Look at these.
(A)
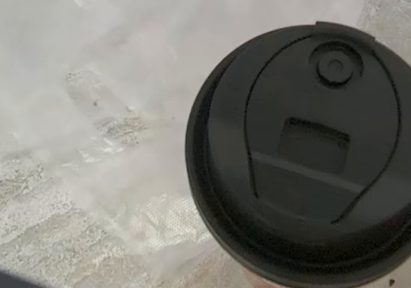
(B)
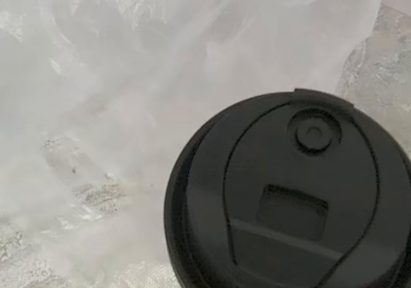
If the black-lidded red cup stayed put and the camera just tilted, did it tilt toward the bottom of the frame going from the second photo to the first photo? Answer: yes
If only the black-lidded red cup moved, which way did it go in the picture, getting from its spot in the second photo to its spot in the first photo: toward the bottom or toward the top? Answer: toward the top
